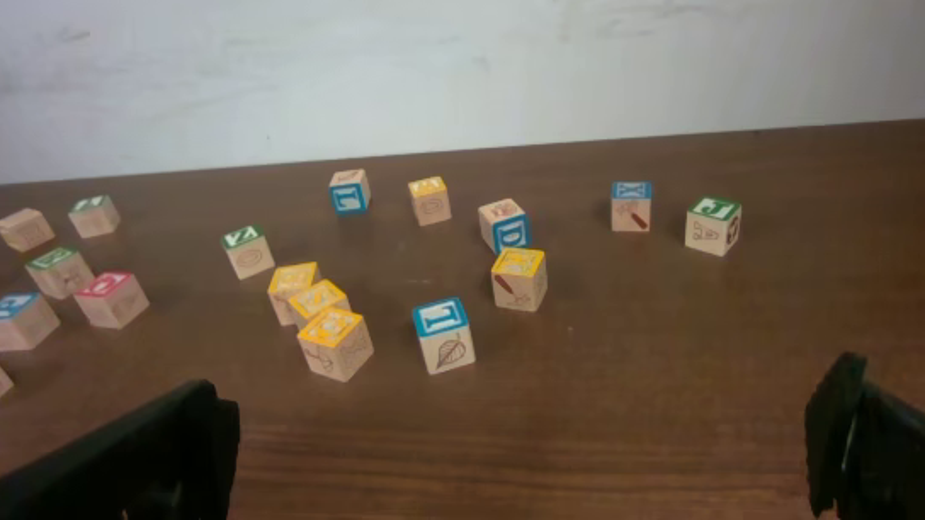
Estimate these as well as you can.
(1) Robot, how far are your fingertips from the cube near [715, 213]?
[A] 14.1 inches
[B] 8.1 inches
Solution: [A] 14.1 inches
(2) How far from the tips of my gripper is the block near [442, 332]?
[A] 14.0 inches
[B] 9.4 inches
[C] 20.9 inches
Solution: [B] 9.4 inches
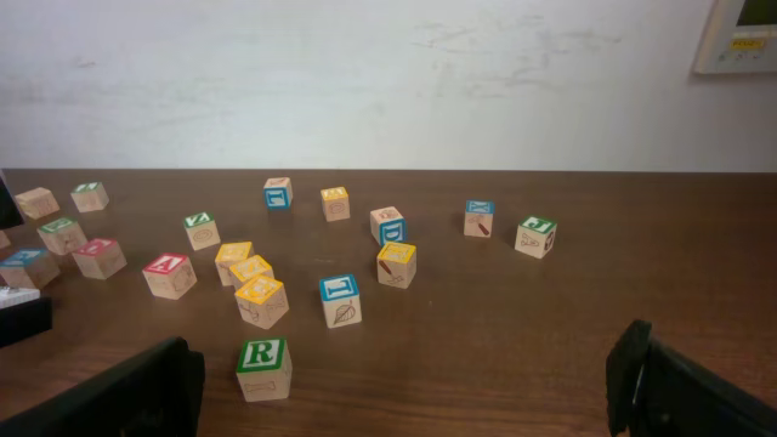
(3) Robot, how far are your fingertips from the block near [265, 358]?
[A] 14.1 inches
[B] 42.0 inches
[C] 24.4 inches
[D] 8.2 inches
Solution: [D] 8.2 inches
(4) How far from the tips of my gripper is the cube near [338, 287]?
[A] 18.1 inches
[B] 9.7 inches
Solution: [B] 9.7 inches
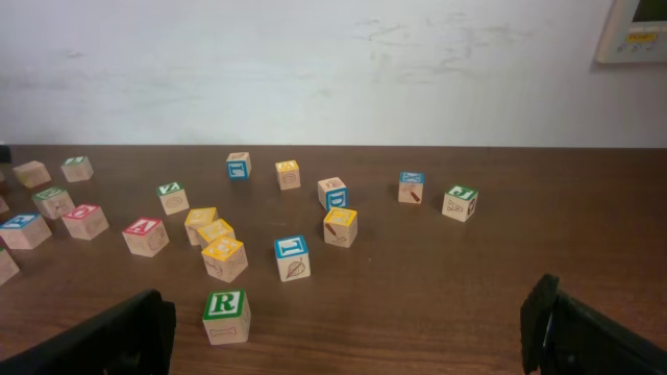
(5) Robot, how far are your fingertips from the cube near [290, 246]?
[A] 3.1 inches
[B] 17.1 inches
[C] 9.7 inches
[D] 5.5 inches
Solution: [C] 9.7 inches
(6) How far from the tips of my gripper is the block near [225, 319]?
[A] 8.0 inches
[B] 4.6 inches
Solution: [A] 8.0 inches
